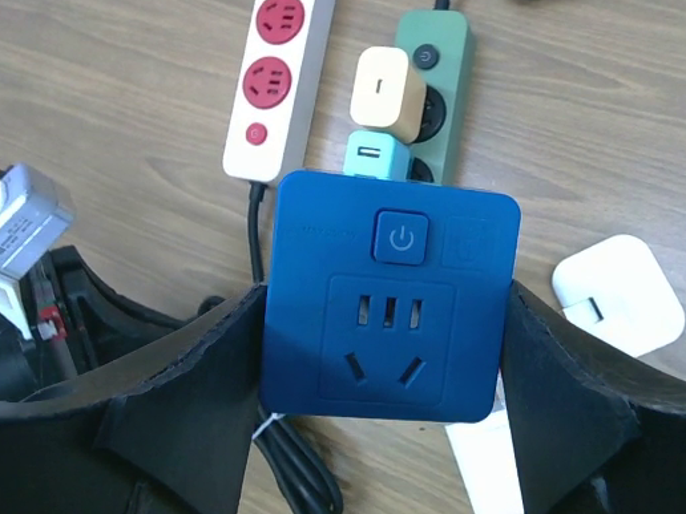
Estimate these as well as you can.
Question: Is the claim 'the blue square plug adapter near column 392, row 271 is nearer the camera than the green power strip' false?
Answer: no

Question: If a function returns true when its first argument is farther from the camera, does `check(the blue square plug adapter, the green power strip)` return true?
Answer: no

